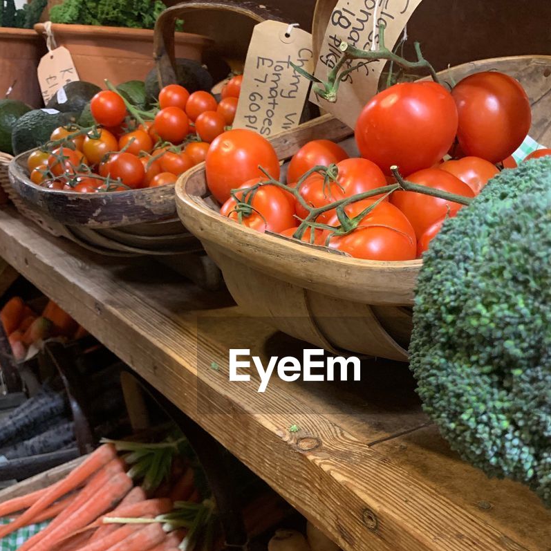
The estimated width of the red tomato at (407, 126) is 6.1 cm.
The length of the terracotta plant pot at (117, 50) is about 23.8 cm.
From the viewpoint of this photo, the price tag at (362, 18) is 65.0 cm away.
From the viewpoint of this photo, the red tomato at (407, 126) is 61.4 cm away.
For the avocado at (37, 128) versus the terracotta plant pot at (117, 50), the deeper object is the terracotta plant pot.
